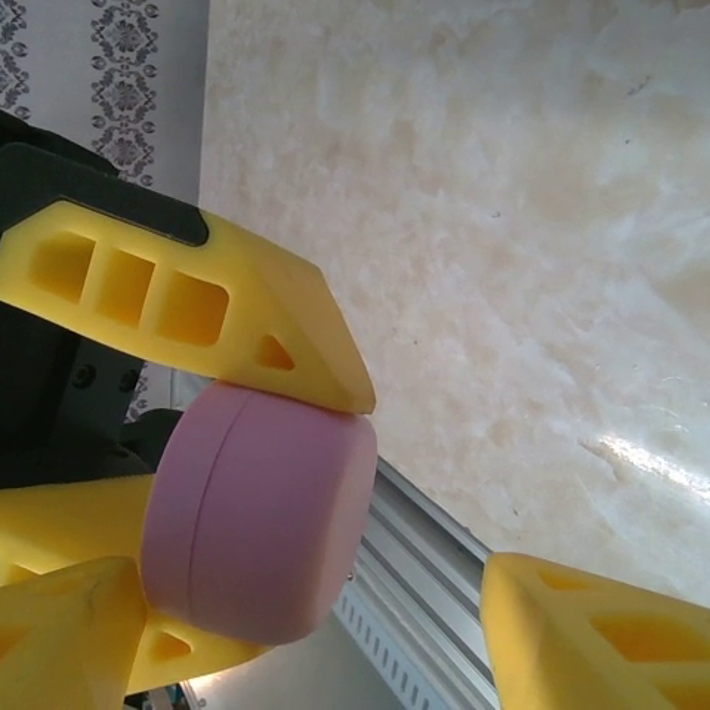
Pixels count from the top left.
In the end effector's own frame, reaching the charging case located at (261, 519) takes a move of 7 millimetres to the left, 20 millimetres up and 8 millimetres back.
